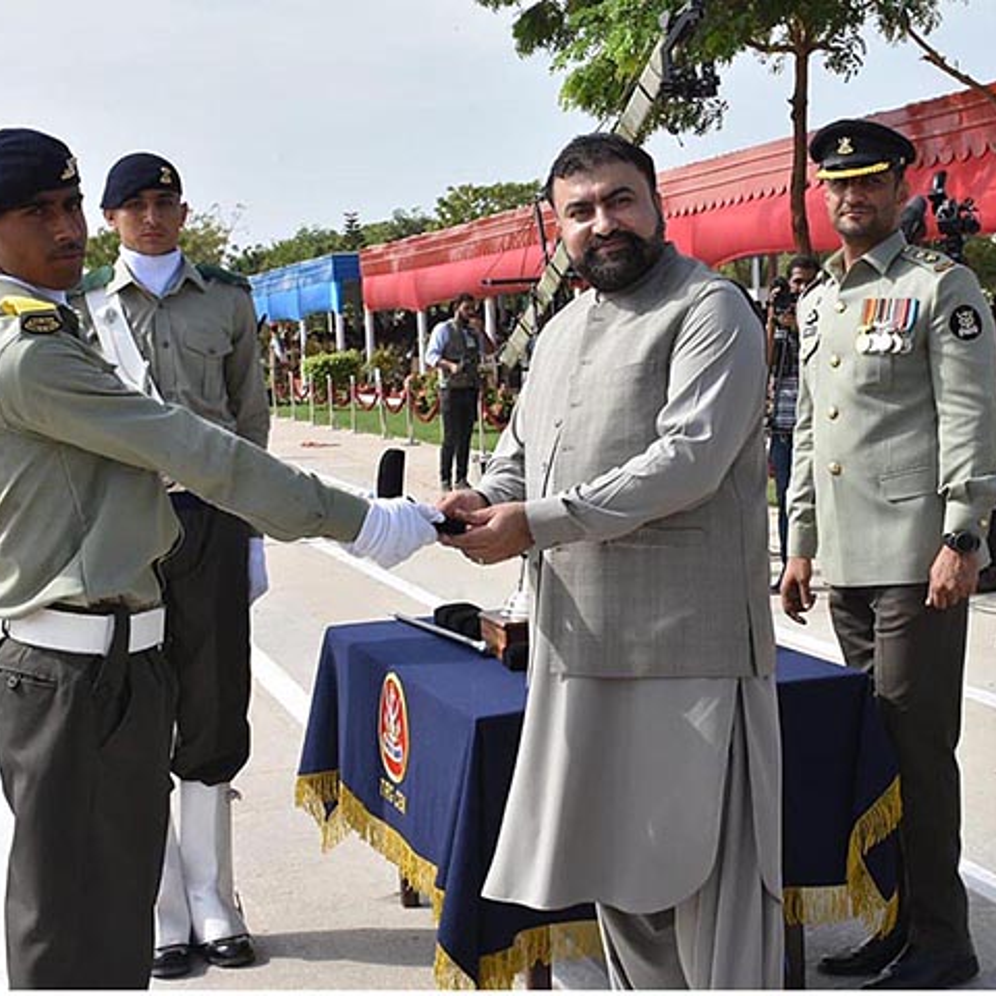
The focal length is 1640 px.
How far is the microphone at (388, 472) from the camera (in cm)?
353.9
